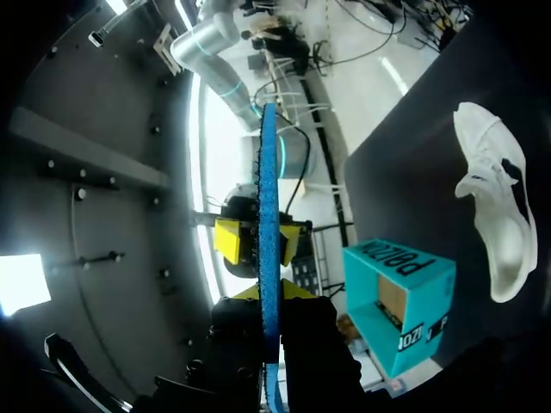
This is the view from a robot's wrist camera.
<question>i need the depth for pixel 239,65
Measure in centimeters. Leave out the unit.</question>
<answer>335</answer>
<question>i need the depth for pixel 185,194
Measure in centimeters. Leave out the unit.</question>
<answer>294</answer>
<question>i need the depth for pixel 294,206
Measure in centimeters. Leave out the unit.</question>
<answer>310</answer>
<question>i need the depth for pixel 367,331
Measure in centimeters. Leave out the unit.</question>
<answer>46</answer>
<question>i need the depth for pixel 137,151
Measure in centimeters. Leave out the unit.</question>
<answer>225</answer>
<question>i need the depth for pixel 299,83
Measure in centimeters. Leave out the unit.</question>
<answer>340</answer>
